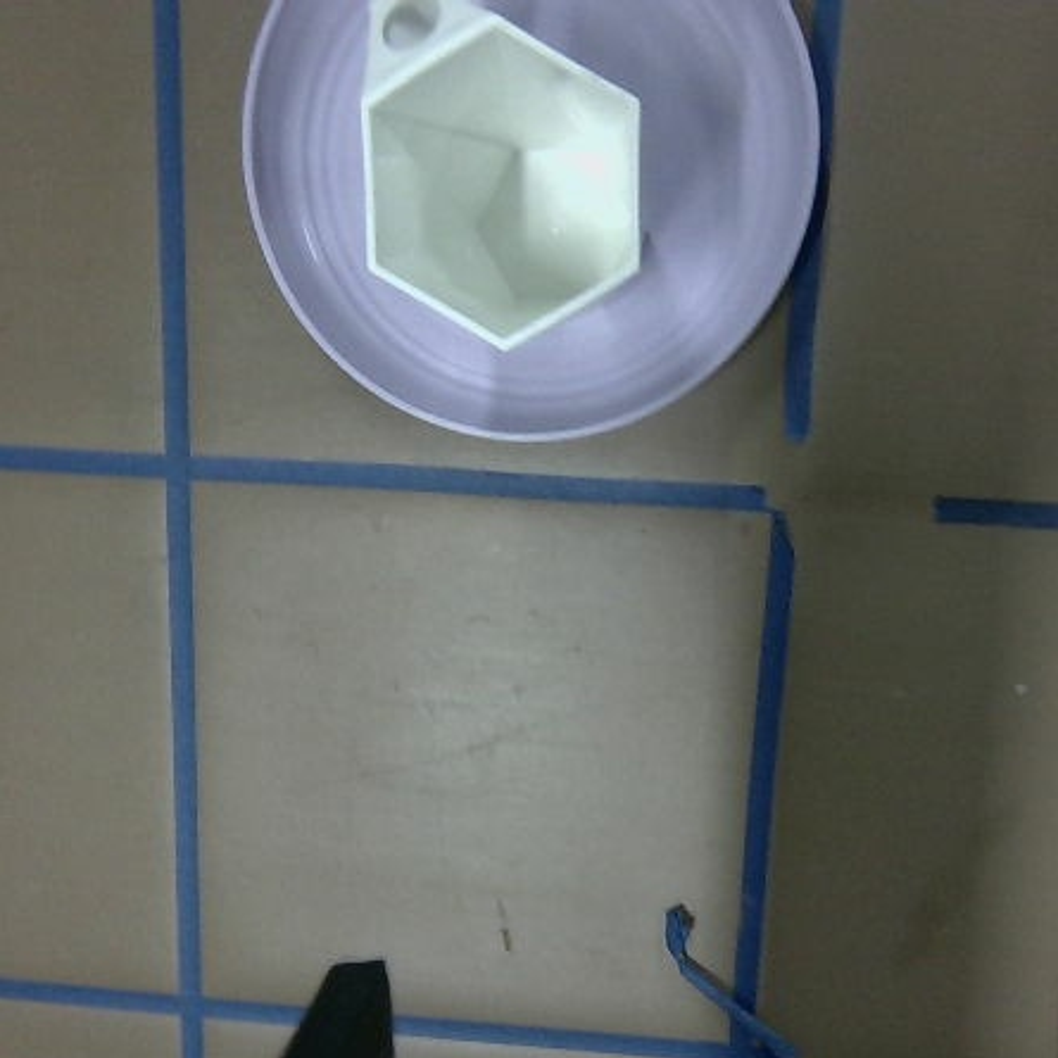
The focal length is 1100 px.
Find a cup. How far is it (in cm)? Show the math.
Position in the image: (507, 203)
Opposite edges: (367, 175), (638, 175)
Apparent size = 638 - 367 = 271 px
Physical size: about 9.6 cm
Depth = focal length * physical size / apparent size = 1100 * 9.6 / 271 = 39.0 cm
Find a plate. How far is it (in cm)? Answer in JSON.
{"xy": [714, 298], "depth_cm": 39.8}
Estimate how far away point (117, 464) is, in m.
0.44
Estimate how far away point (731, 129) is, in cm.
38.9
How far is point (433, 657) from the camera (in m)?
0.45
